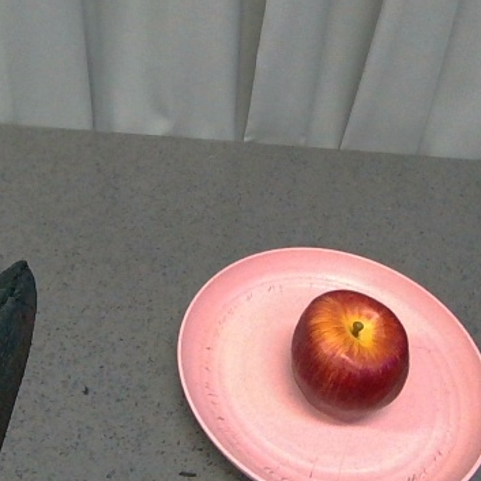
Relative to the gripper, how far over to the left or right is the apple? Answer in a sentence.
The off-center distance of the apple from the gripper centerline is 8.2 centimetres to the right.

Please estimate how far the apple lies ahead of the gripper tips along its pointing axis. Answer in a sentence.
The gripper's remaining advance to be level with the apple is 16.6 centimetres.

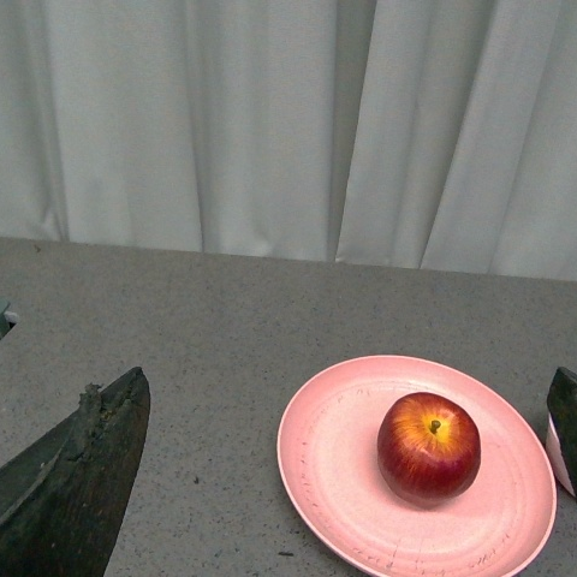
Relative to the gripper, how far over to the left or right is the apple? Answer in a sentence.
The off-center distance of the apple from the gripper centerline is 8.4 centimetres to the right.

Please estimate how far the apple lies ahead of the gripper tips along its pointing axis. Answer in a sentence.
The gripper's remaining advance to be level with the apple is 16.3 centimetres.

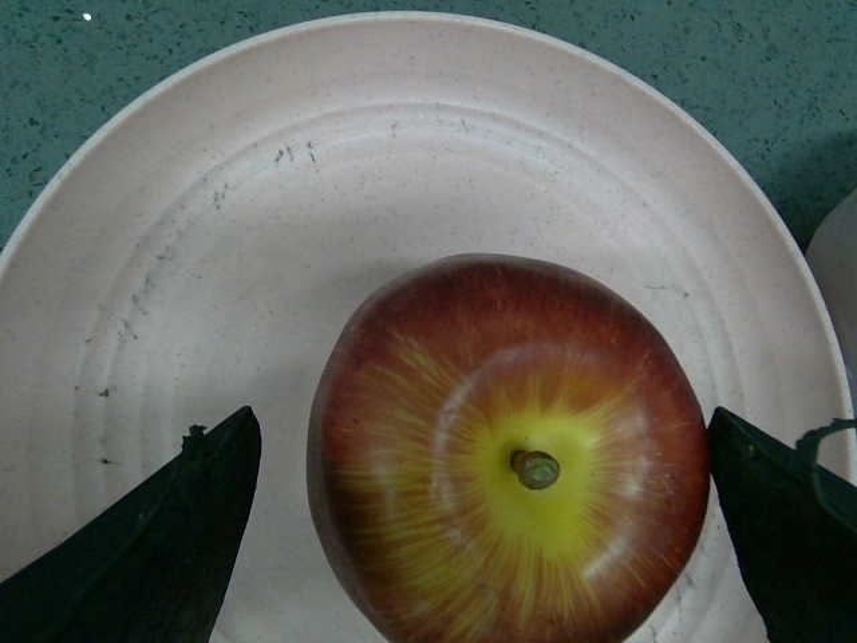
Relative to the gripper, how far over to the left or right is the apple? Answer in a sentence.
The off-center distance of the apple from the gripper centerline is 0.2 centimetres to the right.

